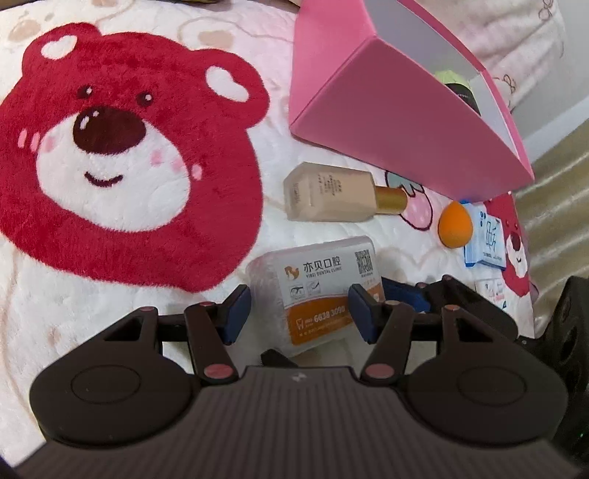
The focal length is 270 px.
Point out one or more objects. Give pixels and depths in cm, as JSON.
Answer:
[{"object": "fluffy white blanket", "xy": [104, 302], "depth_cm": 11.4}, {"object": "gold cap", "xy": [391, 200], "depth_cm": 22.1}, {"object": "open pink cardboard box", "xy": [398, 125], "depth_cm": 17.8}, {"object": "orange teardrop makeup sponge", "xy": [455, 225], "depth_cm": 25.2}]

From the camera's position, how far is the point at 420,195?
268 millimetres

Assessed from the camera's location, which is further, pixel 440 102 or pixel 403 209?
pixel 403 209

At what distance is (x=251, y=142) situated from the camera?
19.1 centimetres

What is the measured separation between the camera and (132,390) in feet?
0.162

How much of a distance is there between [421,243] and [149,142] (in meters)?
0.249

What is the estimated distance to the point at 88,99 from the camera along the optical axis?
13.3cm

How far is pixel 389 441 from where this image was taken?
0.040m

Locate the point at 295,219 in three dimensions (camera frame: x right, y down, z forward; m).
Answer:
(-0.001, -0.014, 0.188)

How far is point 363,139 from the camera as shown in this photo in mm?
198

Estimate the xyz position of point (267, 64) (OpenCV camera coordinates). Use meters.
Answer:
(-0.029, -0.165, 0.220)

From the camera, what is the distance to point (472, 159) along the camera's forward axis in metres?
0.212

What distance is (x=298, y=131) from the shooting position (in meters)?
0.198

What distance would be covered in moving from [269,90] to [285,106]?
0.80 inches

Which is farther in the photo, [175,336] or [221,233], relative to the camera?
[221,233]

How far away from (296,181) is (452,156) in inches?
5.79

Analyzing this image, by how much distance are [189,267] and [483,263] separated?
1.109ft
